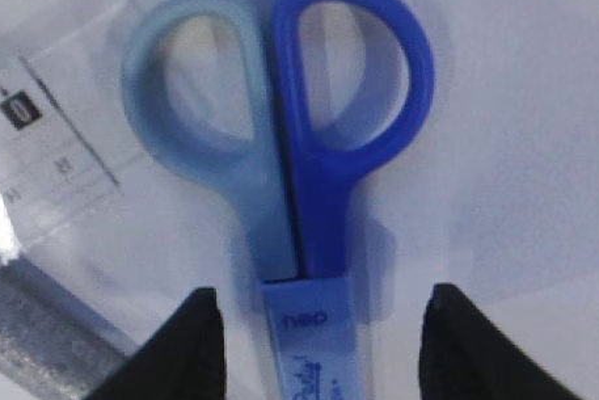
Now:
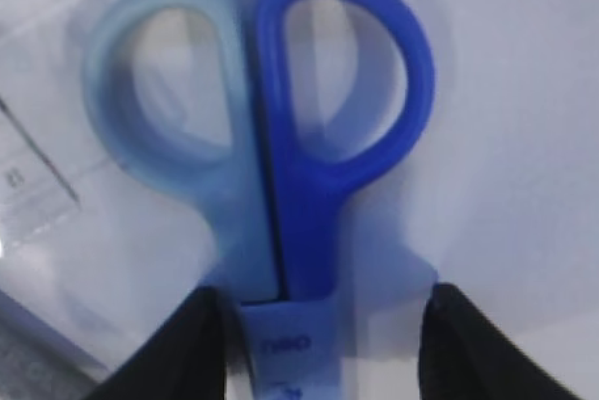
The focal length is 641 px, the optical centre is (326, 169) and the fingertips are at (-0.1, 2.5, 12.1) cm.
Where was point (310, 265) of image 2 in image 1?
[325, 245]
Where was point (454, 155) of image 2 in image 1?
[455, 144]
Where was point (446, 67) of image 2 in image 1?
[445, 64]
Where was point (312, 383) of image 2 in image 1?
[330, 357]
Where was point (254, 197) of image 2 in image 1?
[274, 185]
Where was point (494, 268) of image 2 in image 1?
[497, 247]
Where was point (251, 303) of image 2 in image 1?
[272, 282]
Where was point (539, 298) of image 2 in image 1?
[538, 276]
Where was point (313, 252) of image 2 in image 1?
[328, 232]
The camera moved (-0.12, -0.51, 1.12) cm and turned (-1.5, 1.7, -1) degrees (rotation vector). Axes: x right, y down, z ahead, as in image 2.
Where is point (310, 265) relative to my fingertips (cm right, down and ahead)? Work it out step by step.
Match in image 1: (325, 245)
Lens distortion: small
Corrected for the turn = (325, 245) rotated by (1.5, -1.7, 1) degrees = (305, 228)
Disparity in y = 228 − 265 = -37 px
Pixels from centre = 228 − 169 = 59 px
Depth = (focal length × move down − pixels from centre × move ahead) / disparity = (641 × (-0.51) − 59 × 1.12) / (-37) = (-326.91 − 66.08) / (-37) = -392.99 / (-37) = 10.6 cm
Right of the camera = (x − centre x) × depth / focal length = (310 − 326) × 10.6 / 641 = -0.3 cm
Down from the camera = (y − centre y) × depth / focal length = (265 − 169) × 10.6 / 641 = 1.6 cm
From the fingertips = (right, down, depth) − fingertips = (-0.3, 1.6, 10.6) − (-0.1, 2.5, 12.1) = (-0.2, -0.9, -1.5) cm
Would closing now pinch that exact spot? maybe
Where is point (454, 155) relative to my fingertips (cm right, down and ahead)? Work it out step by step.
Match in image 1: (455, 144)
Lens distortion: small
Corrected for the turn = (455, 144) rotated by (1.5, -1.7, 1) degrees = (436, 129)
Disparity in y = 129 − 155 = -26 px
Pixels from centre = 129 − 169 = -40 px
Depth = (focal length × move down − pixels from centre × move ahead) / disparity = (641 × (-0.51) − (-40) × 1.12) / (-26) = (-326.91 − (-44.8)) / (-26) = -282.11 / (-26) = 10.9 cm
Right of the camera = (x − centre x) × depth / focal length = (454 − 326) × 10.9 / 641 = 2.2 cm
Down from the camera = (y − centre y) × depth / focal length = (155 − 169) × 10.9 / 641 = -0.2 cm
From the fingertips = (right, down, depth) − fingertips = (2.2, -0.2, 10.9) − (-0.1, 2.5, 12.1) = (2.3, -2.7, -1.2) cm
Would closing now pinch that exact spot? no
